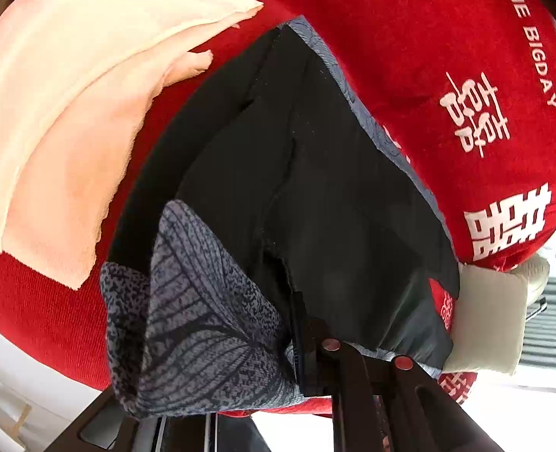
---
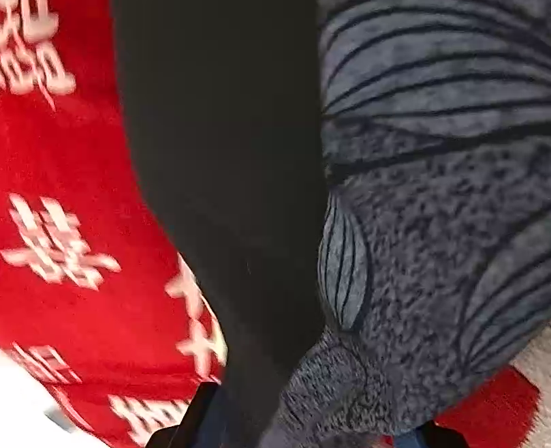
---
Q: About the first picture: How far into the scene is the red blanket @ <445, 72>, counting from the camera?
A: 22.5 centimetres.
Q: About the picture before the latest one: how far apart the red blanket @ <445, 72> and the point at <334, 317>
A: 36.3 centimetres.
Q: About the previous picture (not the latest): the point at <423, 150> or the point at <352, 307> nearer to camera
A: The point at <352, 307>.
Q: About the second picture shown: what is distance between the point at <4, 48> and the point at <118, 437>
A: 123.7 centimetres.
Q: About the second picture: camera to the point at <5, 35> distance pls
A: 33.7 centimetres.
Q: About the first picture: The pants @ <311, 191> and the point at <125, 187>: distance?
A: 12.5 centimetres.
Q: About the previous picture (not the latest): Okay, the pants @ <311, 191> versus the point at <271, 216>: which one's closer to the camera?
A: The point at <271, 216>.
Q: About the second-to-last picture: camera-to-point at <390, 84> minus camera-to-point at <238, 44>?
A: 12.1 centimetres.
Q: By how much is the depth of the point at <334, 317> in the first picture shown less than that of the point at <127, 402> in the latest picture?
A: 89.4 centimetres.
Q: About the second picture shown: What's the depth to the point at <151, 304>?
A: 69.3 centimetres.
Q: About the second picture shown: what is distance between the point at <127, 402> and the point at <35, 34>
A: 101.2 centimetres.
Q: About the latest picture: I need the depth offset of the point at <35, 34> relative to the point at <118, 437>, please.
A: -84.6 centimetres.
